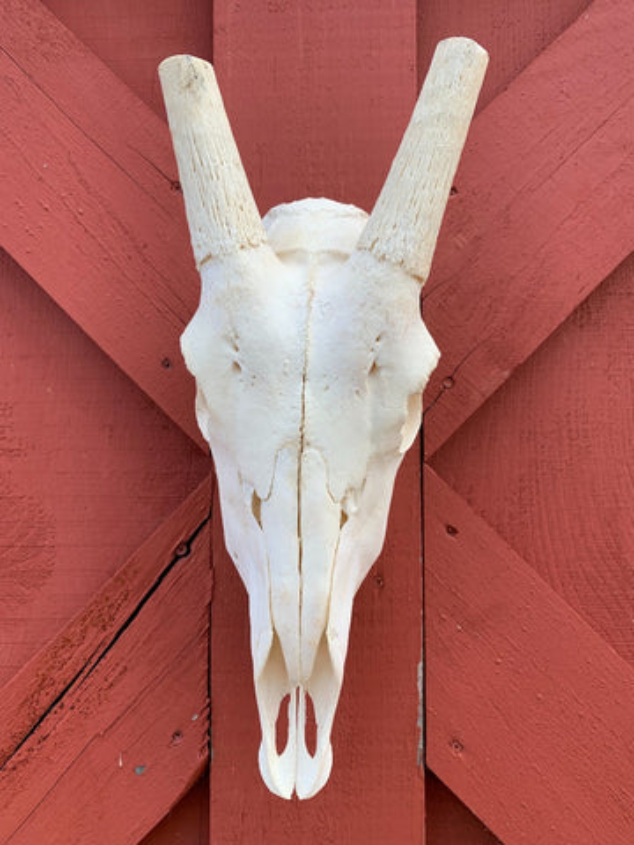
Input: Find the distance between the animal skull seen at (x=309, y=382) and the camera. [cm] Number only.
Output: 88.6
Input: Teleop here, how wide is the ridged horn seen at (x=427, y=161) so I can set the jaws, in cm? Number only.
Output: 3.9
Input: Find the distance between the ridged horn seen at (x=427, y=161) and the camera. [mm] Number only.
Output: 904
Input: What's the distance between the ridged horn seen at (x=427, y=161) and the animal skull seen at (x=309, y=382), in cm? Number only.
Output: 16.6
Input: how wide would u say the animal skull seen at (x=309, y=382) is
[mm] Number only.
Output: 152
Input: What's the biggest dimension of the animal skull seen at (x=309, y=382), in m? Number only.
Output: 0.500
